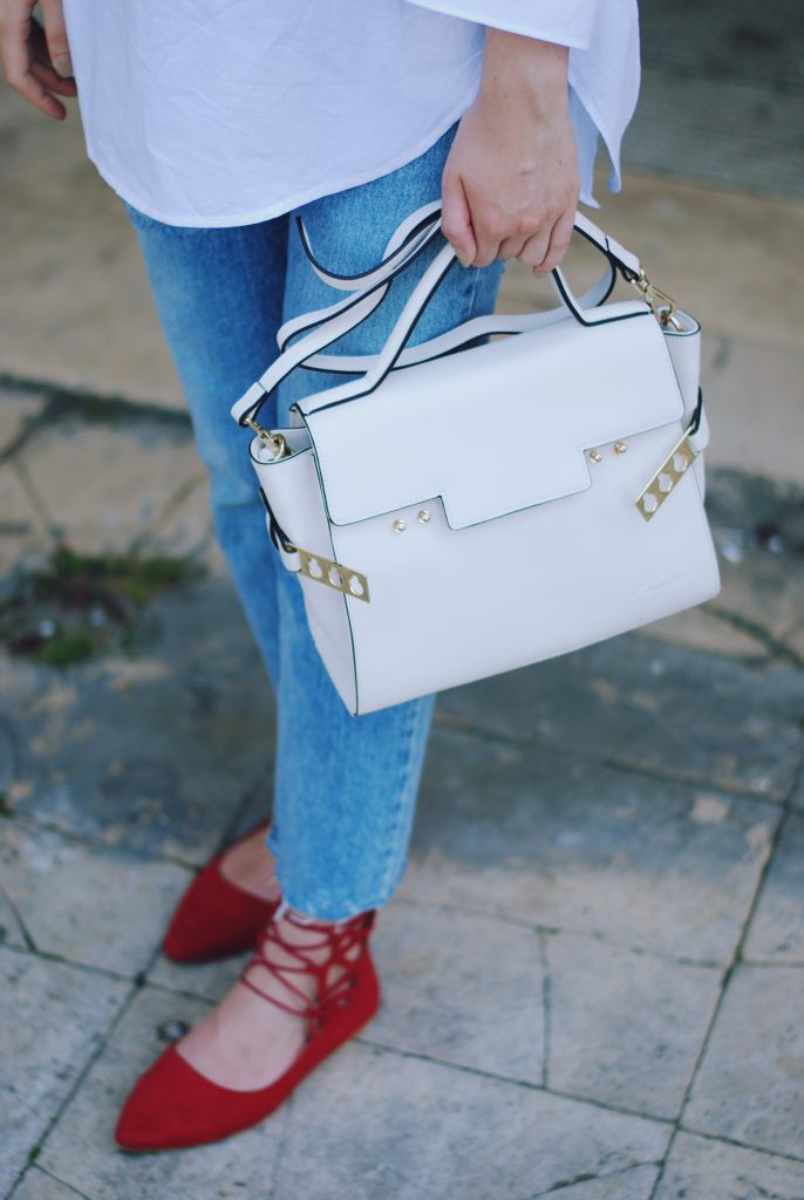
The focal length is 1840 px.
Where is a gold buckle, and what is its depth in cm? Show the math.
Position in the image: (666, 477)
Edge pixels: (642, 515), (692, 427)
Apparent size = sqrt((692 - 642)^2 + (515 - 427)^2) = 101 px
True size: about 6.1 cm
Depth = focal length * true size / apparent size = 1840 * 6.1 / 101 = 111.1 cm
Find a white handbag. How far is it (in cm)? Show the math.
Position in the image: (488, 477)
Edge pixels: (283, 559), (700, 394)
Apparent size = sqrt((700 - 283)^2 + (559 - 394)^2) = 448 px
True size: about 26.3 cm
Depth = focal length * true size / apparent size = 1840 * 26.3 / 448 = 108.0 cm
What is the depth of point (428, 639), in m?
1.099
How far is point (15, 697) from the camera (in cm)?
161.9
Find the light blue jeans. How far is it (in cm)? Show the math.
Position in the image: (216, 365)
Edge pixels: (288, 215), (336, 916)
Apparent size = sqrt((336 - 288)^2 + (916 - 215)^2) = 703 px
True size: about 46.2 cm
Depth = focal length * true size / apparent size = 1840 * 46.2 / 703 = 120.9 cm
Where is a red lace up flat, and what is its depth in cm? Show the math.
Position in the image: (329, 1027)
Edge pixels: (124, 1149), (374, 913)
Apparent size = sqrt((374 - 124)^2 + (1149 - 913)^2) = 344 px
True size: about 23.7 cm
Depth = focal length * true size / apparent size = 1840 * 23.7 / 344 = 126.8 cm
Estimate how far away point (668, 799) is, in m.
1.505
